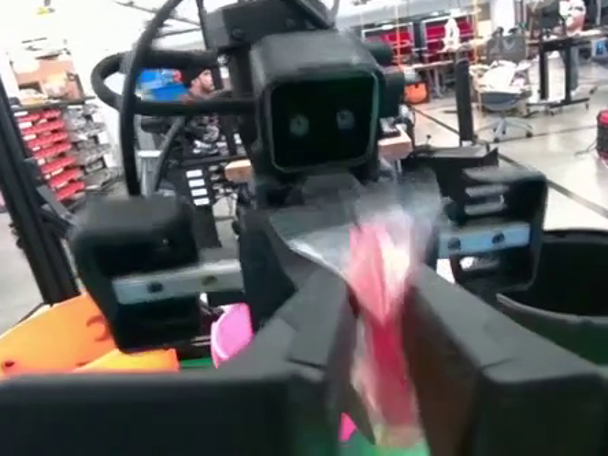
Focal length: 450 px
How far is the packet at pixel (375, 299) from me, looking through this camera?
A. 9.4 cm
B. 17.9 cm
C. 34.2 cm
D. 4.9 cm
A
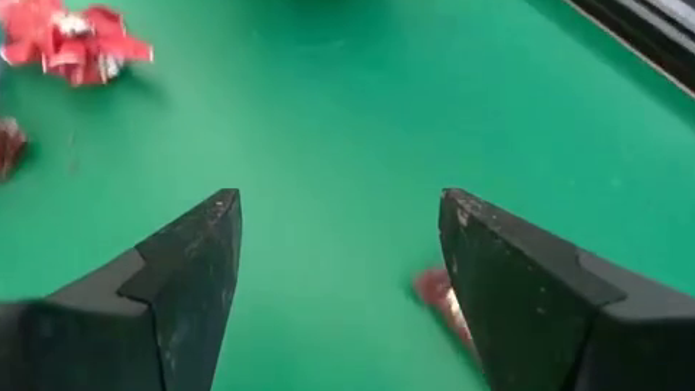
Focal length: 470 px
How far is the single dark-red candy at pixel (440, 300) from me, looking through this camera?
A. 12.0 cm
B. 36.9 cm
C. 6.9 cm
D. 21.1 cm
D
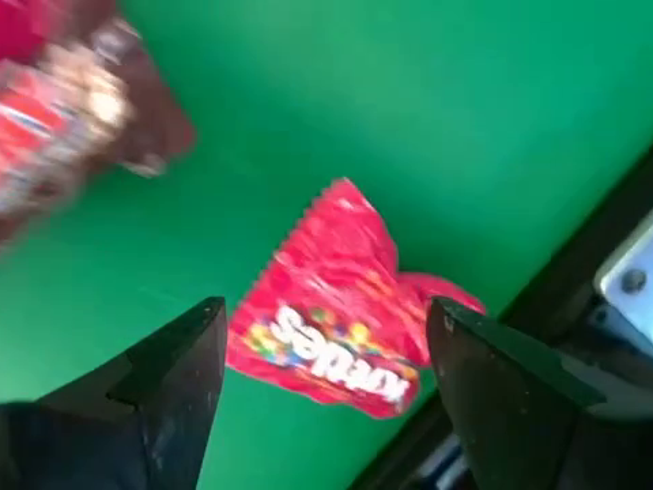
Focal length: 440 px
How far is the crinkled red packet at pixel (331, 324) from me, looking through this camera?
A. 6.5 cm
B. 14.1 cm
C. 9.6 cm
B
